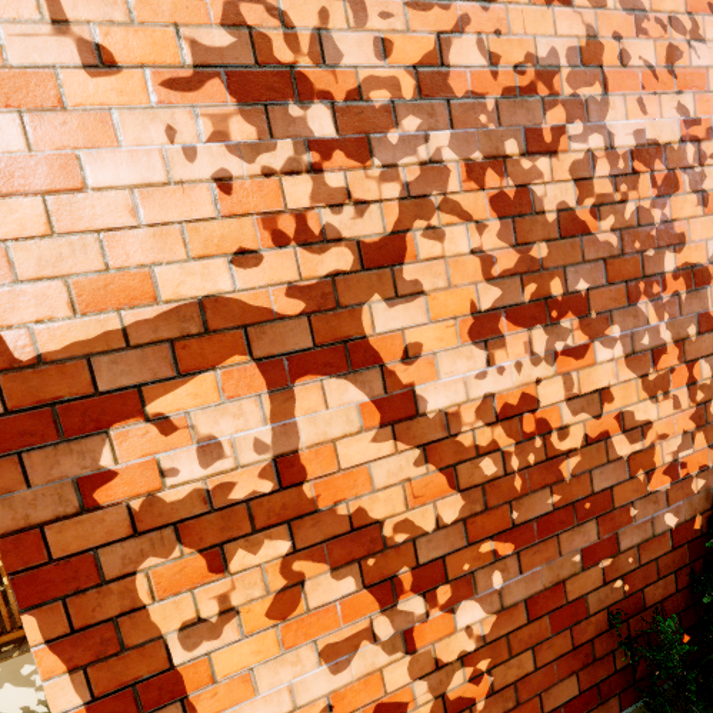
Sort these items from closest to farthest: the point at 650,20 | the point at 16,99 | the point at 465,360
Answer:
the point at 16,99
the point at 465,360
the point at 650,20

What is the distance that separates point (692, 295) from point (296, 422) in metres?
2.24

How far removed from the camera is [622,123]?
2.28 metres

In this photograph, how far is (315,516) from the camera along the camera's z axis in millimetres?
1741

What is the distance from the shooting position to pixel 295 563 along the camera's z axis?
5.62 ft

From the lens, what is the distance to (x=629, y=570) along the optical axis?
236cm

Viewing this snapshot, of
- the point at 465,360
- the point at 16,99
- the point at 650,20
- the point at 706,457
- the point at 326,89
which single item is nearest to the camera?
the point at 16,99

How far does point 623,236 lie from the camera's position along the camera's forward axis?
90.4 inches

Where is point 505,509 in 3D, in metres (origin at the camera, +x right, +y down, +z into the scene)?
(0.68, 0.71, 2.06)

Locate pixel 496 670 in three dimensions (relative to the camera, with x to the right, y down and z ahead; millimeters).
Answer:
(651, 1470, 2062)

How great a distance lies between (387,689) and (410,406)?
1203mm

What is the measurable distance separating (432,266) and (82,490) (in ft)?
4.98

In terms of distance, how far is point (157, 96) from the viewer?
154 centimetres

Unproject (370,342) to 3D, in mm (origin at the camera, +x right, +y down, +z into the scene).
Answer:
(54, -51, 1818)

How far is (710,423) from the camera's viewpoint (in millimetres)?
2563

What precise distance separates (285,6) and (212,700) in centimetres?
252

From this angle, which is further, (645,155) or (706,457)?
(706,457)

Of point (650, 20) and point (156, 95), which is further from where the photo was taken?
point (650, 20)

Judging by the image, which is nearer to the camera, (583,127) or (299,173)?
(299,173)

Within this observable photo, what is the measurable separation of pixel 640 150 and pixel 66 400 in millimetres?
2740

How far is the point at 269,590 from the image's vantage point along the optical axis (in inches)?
66.1

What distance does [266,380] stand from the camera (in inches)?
65.8

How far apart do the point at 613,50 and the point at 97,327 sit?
257 cm
